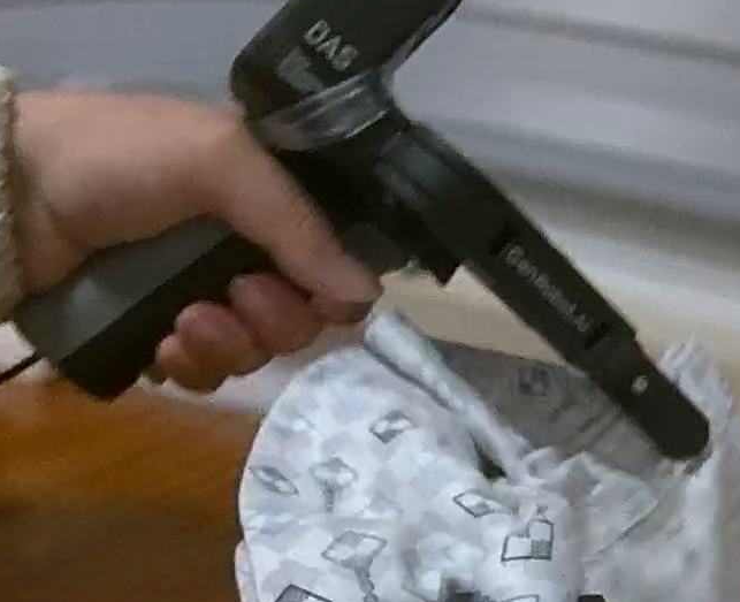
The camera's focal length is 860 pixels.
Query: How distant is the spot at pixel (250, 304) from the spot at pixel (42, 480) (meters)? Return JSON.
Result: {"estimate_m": 0.228}
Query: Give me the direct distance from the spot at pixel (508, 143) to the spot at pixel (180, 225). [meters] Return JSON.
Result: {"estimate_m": 0.335}
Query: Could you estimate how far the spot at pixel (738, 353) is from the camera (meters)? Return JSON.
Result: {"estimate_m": 0.405}
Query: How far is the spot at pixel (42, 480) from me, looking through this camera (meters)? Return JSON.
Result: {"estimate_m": 0.410}
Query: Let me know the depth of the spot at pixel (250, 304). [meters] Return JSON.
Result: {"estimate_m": 0.247}
